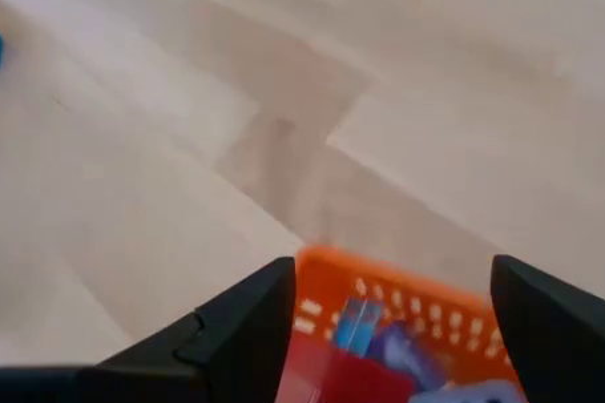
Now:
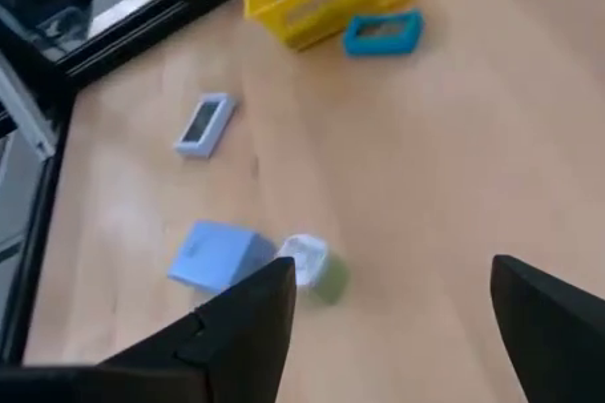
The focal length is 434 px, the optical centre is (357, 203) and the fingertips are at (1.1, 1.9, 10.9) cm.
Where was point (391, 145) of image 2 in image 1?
out of view
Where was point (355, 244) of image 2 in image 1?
out of view
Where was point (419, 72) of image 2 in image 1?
[11, 89]
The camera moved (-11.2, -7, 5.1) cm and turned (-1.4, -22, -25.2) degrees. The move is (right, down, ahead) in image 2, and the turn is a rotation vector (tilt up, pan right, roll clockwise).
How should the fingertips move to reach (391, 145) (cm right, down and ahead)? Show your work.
Match in image 1: out of view, so can't triangulate
Estimated depth ≈ 30.4 cm
Right of the camera = (x − centre x) × depth / focal length = (391 − 357) × 30.4 / 434 = 2.4 cm
Down from the camera = (y − centre y) × depth / focal length = (145 − 203) × 30.4 / 434 = -4.1 cm
From the fingertips = (right, down, depth) − fingertips = (2.4, -4.1, 30.4) − (1.1, 1.9, 10.9) = (1.3, -6.0, 19.5) cm
Between the fingers? no
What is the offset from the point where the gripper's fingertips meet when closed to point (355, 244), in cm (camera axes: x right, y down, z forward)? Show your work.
Match in image 1: out of view, so can't triangulate
Estimated depth ≈ 27.4 cm
Right of the camera = (x − centre x) × depth / focal length = (355 − 357) × 27.4 / 434 = -0.1 cm
Down from the camera = (y − centre y) × depth / focal length = (244 − 203) × 27.4 / 434 = 2.6 cm
From the fingertips = (right, down, depth) − fingertips = (-0.1, 2.6, 27.4) − (1.1, 1.9, 10.9) = (-1.2, 0.7, 16.5) cm
Between the fingers? no
